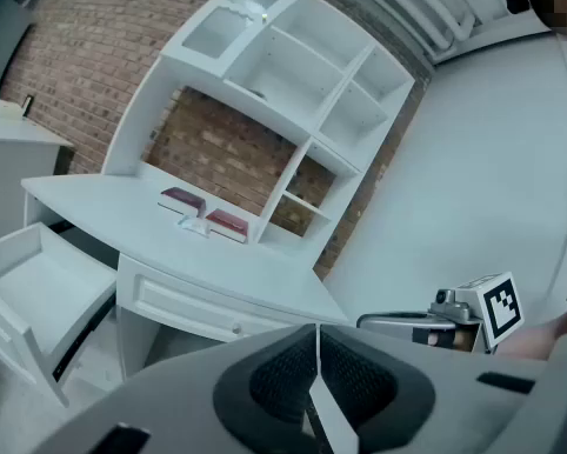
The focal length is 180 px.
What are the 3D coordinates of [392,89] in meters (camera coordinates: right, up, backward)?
(0.594, 0.827, -0.776)

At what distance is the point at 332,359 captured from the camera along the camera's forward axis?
8.3 centimetres

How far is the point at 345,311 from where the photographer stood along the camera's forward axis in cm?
93.1

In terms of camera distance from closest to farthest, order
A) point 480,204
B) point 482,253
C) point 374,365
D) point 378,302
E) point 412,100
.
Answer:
point 374,365 → point 482,253 → point 480,204 → point 378,302 → point 412,100

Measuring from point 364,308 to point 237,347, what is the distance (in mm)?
954

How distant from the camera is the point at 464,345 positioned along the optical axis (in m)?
0.100

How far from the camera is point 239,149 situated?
913 millimetres

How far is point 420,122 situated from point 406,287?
1128 millimetres

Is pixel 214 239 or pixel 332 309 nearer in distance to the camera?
pixel 332 309

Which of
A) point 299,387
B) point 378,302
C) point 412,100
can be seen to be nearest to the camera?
point 299,387

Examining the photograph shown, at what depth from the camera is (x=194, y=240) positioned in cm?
51.5

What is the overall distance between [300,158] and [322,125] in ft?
1.184

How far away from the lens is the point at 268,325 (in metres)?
0.426

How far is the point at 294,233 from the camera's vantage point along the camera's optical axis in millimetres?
1073

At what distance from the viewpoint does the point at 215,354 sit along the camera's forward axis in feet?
0.223

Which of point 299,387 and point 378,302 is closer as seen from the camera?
point 299,387

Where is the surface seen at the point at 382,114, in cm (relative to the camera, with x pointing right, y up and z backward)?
(45.4, 55.7, -69.5)

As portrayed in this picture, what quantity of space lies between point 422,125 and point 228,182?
130.1cm

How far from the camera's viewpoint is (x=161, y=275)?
0.347m

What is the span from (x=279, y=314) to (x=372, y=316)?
0.305 metres

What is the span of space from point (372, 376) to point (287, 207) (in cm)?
99.1

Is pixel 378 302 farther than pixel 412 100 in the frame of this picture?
No

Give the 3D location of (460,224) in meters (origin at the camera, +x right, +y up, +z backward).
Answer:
(0.738, 0.025, -0.526)
